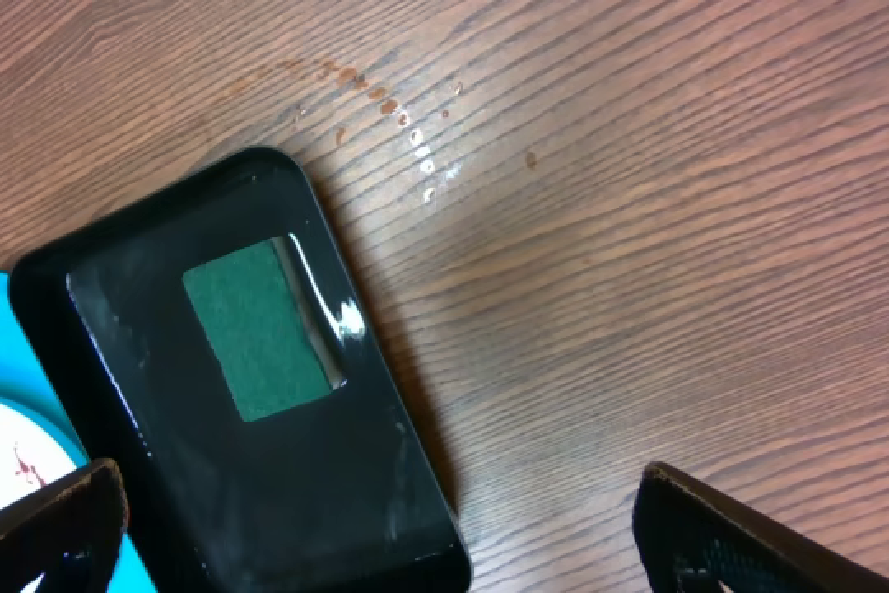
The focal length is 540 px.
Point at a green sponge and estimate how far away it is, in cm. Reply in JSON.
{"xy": [237, 287], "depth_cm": 28.5}
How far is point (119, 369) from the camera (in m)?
0.34
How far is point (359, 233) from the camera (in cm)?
30.4
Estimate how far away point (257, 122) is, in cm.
30.0
